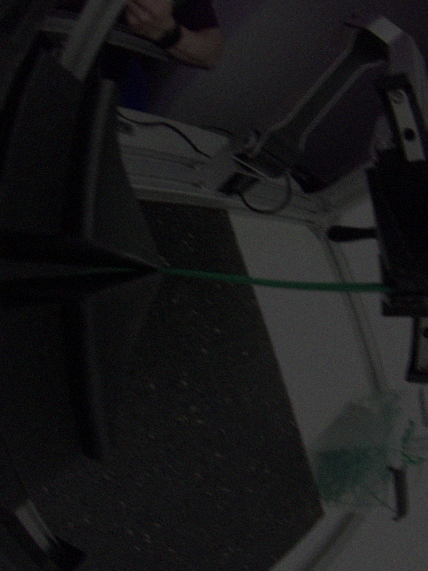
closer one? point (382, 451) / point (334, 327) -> point (382, 451)
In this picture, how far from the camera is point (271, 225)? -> 55.1 centimeters
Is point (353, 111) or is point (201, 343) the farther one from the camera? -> point (353, 111)
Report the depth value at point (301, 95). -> 28.8 centimeters
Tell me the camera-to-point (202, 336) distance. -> 33.2 centimeters
